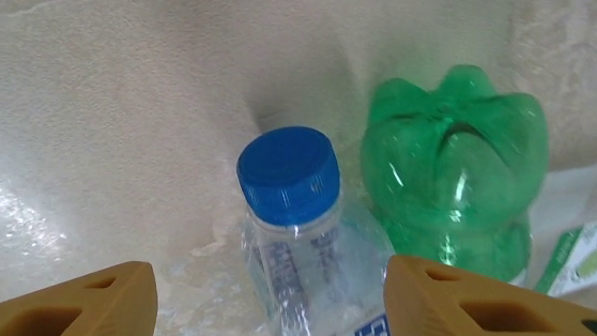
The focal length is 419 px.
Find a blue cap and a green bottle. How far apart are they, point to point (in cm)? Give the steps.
Blue cap: pixel (289, 176), depth ≈ 12.6 cm
Green bottle: pixel (453, 158), depth ≈ 12.9 cm
Offset across the image ≈ 5.2 cm
Depth offset = 12.9 − 12.6 = 0.3 cm
Distance = √(offset across the image² + depth offset²) = √(5.2² + 0.3²) = 5.2 cm
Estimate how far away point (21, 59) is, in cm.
12.1
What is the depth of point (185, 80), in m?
0.140
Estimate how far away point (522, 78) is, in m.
0.194
